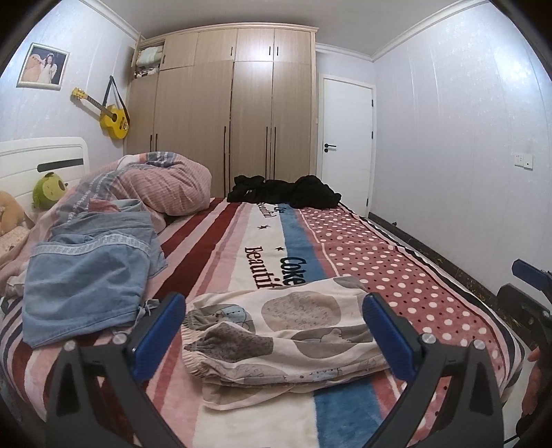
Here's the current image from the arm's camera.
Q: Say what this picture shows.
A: It shows a bedroom with clothes and bedding lying on a large patterned bed, with a wardrobe and a white door behind it.
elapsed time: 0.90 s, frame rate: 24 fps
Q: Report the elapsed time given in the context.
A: The elapsed time is 0.90 s.
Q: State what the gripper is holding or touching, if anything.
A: The gripper does not appear to be holding anything; its blue-tipped fingers are open in front of the spotted fabric on the bed.
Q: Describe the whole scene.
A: A bedroom is seen from the foot of a bed with a striped and dotted cover, on which several pieces of fabric lie, including a pale piece with grey spots, a blue denim item and a black cloth. A tall light-wood wardrobe and a white door stand at the far side of the room. A yellow guitar-shaped item and a framed photo hang on the left wall.
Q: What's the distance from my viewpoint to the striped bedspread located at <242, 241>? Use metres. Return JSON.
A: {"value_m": 0.670}
